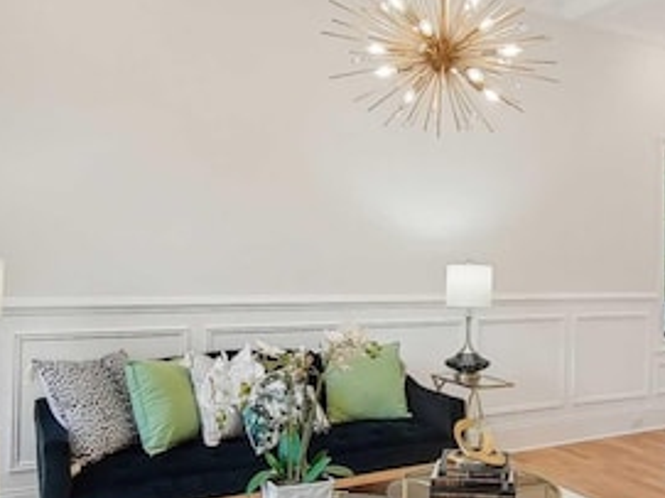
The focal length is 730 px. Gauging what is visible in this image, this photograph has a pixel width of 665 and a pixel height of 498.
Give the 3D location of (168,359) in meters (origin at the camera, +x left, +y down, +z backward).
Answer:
(0.80, 0.57, -3.98)

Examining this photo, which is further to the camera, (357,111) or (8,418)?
(357,111)

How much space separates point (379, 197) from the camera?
4.68 meters

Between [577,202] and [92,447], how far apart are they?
11.9ft

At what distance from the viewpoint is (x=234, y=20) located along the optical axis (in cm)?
436

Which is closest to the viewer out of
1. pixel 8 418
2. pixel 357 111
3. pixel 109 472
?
pixel 109 472

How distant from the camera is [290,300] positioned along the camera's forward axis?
4.43m

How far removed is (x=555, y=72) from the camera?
5226mm

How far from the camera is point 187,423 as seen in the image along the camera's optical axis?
140 inches

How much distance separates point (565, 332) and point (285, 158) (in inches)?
95.7

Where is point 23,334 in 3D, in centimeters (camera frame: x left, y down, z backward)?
(145, 42, -394)

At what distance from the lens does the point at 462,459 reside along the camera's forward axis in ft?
9.08

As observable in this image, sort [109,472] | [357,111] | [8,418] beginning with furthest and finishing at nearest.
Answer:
[357,111] > [8,418] > [109,472]

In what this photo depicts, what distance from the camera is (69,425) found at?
11.3 ft

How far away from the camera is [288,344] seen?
441 cm

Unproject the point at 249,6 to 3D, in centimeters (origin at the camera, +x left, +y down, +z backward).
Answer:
(44, -139, -440)

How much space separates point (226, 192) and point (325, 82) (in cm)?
90

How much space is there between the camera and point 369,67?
182 inches

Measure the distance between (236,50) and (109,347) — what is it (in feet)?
5.79

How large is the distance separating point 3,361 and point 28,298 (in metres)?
0.32

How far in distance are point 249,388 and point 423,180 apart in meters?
2.67
